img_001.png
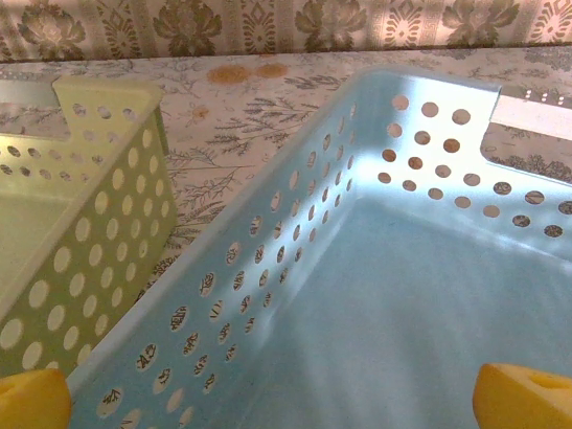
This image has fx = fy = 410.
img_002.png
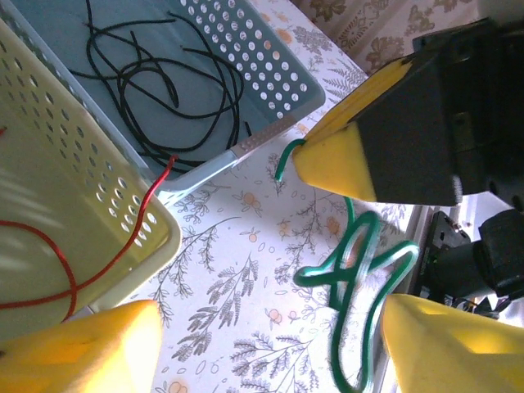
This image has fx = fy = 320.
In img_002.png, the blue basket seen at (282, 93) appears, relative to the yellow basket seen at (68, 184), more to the right.
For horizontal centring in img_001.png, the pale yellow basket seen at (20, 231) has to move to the right.
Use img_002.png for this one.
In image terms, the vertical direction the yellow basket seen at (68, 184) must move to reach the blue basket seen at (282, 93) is up.
